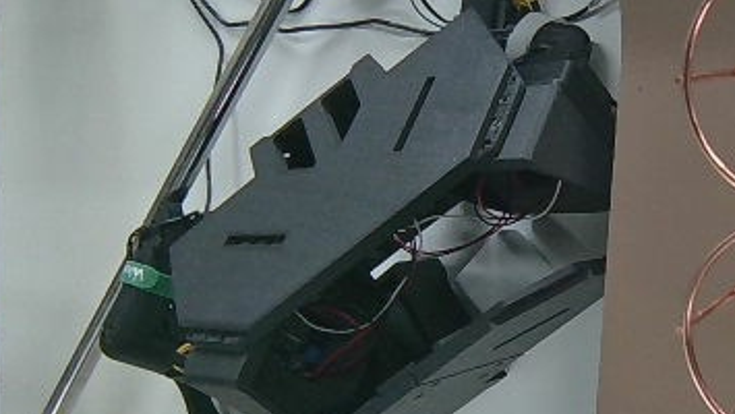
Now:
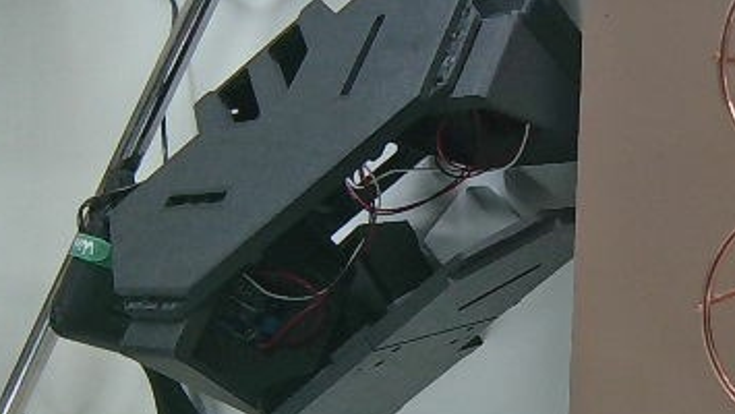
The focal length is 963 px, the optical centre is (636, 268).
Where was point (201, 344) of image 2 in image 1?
[259, 375]
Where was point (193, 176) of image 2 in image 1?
[251, 218]
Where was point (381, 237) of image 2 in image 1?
[419, 275]
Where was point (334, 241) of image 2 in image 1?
[373, 276]
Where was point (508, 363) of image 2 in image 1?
[530, 394]
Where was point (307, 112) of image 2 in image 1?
[362, 165]
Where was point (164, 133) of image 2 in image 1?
[209, 167]
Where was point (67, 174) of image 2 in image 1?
[109, 199]
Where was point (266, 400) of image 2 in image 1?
out of view
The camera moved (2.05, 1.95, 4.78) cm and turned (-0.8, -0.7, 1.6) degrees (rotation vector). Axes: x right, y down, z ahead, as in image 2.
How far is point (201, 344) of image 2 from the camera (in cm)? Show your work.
In image 1: (259, 375)
Lens distortion: small
Without the rotation = (259, 375) rotated by (0.8, 0.7, -1.6) degrees = (276, 371)
Parallax in x = 276 - 201 = 75 px
Pixels from centre = 276 - 636 = -360 px
Depth = (focal length · move right - pixels from centre · move ahead) / parallax = (963 · 2.05 - (-360) · 4.78) / 75 = (1974.15 - (-1720.8)) / 75 = 3694.95 / 75 = 49.3 cm
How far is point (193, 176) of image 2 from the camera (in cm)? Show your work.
In image 1: (251, 218)
Lens distortion: small
Without the rotation = (251, 218) rotated by (0.8, 0.7, -1.6) degrees = (263, 215)
Parallax in x = 263 - 193 = 70 px
Pixels from centre = 263 - 636 = -373 px
Depth = (focal length · move right - pixels from centre · move ahead) / parallax = (963 · 2.05 - (-373) · 4.78) / 70 = (1974.15 - (-1782.94)) / 70 = 3757.09 / 70 = 53.7 cm
